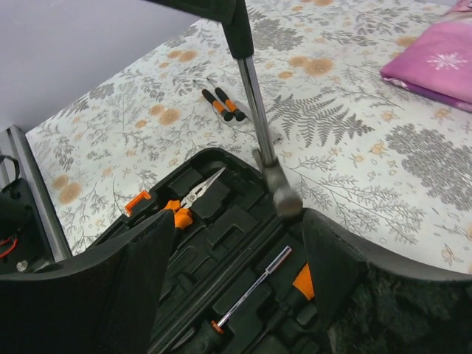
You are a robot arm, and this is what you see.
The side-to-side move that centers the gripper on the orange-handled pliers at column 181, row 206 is 3 in left.
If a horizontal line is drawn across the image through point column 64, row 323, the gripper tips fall above it.
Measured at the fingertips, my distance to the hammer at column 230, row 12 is 4 in.
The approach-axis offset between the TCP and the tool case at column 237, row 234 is 3 in.
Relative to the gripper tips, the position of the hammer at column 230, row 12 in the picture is higher.
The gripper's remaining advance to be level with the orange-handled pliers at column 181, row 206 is 5 in.
